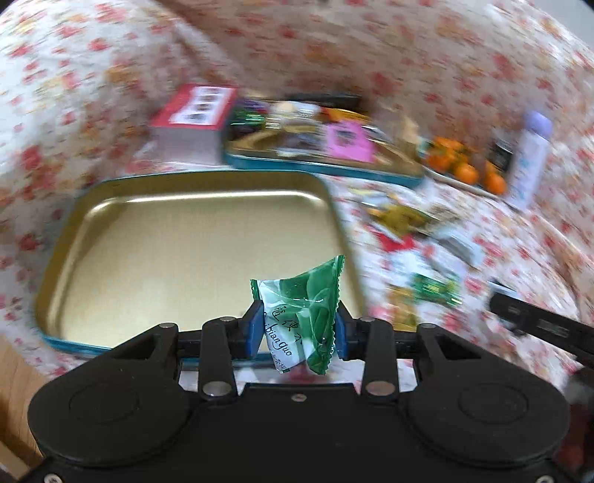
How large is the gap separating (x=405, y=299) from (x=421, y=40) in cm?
39.9

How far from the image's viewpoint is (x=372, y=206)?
1.083 ft

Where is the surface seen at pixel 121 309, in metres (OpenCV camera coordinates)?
(-0.167, 0.063, 0.214)

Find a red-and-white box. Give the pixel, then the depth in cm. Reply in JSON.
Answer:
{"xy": [193, 123], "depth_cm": 32.4}

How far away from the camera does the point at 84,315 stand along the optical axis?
0.653 feet

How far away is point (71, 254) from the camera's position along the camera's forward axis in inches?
9.07

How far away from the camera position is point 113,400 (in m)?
0.046

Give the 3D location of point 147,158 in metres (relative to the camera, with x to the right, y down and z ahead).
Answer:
(-0.232, -0.127, 0.362)

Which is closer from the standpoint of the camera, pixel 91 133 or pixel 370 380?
pixel 370 380

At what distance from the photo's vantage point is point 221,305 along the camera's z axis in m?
0.238

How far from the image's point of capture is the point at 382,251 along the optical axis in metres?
0.306

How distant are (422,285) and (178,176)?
300 mm

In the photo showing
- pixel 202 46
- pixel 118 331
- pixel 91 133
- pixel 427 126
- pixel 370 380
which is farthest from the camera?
pixel 427 126

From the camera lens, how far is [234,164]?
35.9cm

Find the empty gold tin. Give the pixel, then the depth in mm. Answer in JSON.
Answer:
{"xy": [201, 238], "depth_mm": 282}

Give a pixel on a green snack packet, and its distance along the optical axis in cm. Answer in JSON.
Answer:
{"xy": [308, 294], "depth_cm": 13.6}

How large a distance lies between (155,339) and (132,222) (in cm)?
25.4

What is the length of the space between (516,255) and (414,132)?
25.7 cm

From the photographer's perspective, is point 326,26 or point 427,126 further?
point 427,126

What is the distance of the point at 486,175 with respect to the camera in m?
0.418
